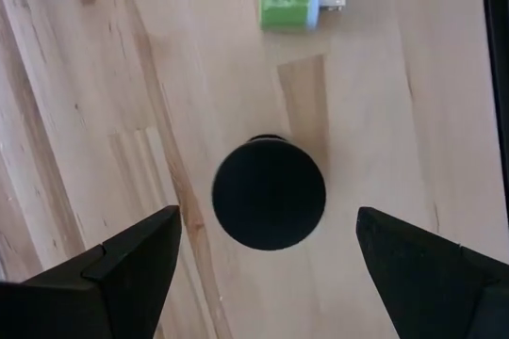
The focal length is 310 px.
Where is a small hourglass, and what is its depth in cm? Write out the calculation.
Location: (269, 196)
Edges: (228, 154), (308, 234)
Apparent span = sqrt((308 - 228)^2 + (234 - 154)^2) = 113 px
Actual span ≈ 4.6 cm
Distance from the camera = focal length * actual span / apparent span = 310 * 4.6 / 113 = 12.6 cm
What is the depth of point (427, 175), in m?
0.212
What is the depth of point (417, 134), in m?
0.208
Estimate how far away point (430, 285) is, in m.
0.071
